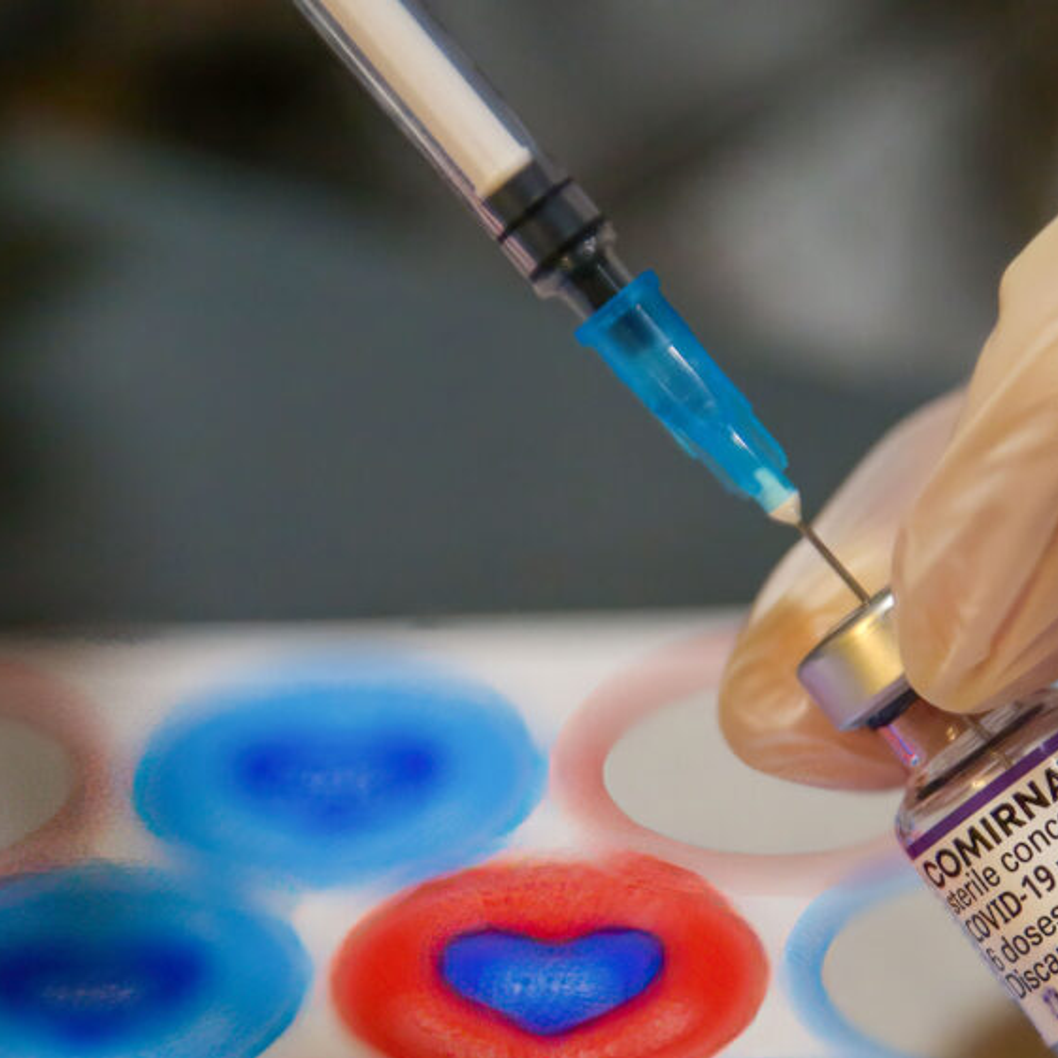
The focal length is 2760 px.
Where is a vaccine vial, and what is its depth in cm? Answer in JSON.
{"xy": [1043, 847], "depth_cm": 18.7}
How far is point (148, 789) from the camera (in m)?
0.235
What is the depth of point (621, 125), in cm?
27.4
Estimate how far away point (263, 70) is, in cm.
27.3
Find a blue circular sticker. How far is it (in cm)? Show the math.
Location: (340, 777)
Edges: (134, 789), (540, 766)
Span in pixels = sqrt((540 - 134)^2 + (789 - 766)^2) = 407 px
Physical span ≈ 3.5 cm
Depth = focal length * physical span / span in pixels = 2760 * 3.5 / 407 = 23.7 cm
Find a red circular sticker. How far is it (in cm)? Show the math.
Location: (551, 975)
Edges: (332, 987), (764, 968)
Span in pixels = sqrt((764 - 332)^2 + (987 - 968)^2) = 432 px
Physical span ≈ 3.4 cm
Depth = focal length * physical span / span in pixels = 2760 * 3.4 / 432 = 21.7 cm
